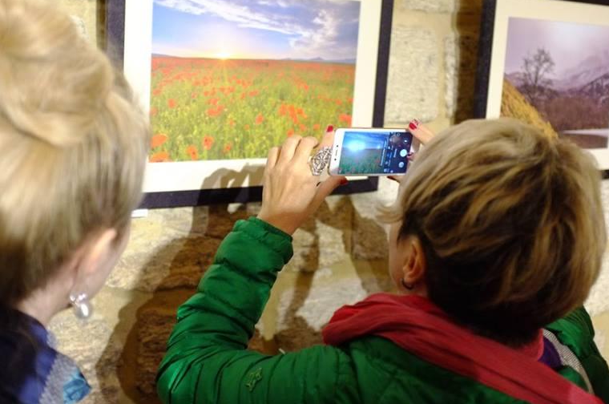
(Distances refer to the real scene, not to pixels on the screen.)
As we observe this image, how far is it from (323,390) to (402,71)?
0.74m

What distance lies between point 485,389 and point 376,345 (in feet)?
0.40

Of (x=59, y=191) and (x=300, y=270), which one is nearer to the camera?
(x=59, y=191)

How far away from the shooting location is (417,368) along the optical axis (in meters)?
0.83

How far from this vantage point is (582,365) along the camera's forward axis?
110 centimetres

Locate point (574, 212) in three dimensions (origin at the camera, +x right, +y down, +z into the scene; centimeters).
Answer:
(29, 1, 85)

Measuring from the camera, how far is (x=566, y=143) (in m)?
0.89

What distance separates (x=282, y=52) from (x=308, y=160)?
21 cm

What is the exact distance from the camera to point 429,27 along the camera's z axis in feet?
4.74

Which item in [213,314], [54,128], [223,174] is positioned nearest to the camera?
[54,128]

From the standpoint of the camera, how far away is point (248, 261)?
1.08 metres

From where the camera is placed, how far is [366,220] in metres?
1.46

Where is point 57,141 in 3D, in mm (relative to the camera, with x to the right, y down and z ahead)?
(-196, -48, 612)

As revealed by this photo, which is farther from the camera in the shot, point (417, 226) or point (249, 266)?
point (249, 266)

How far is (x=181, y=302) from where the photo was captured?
1290mm

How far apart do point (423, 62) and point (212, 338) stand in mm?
694

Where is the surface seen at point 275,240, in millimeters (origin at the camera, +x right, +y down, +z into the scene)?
(-41, 54, 1100)

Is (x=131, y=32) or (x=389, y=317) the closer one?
(x=389, y=317)

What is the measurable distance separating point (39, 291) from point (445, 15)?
1012mm

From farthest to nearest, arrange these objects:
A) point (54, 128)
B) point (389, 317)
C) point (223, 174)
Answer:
1. point (223, 174)
2. point (389, 317)
3. point (54, 128)

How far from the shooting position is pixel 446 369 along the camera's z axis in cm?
83

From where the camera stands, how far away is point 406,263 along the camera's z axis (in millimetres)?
930

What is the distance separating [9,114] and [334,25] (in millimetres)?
784
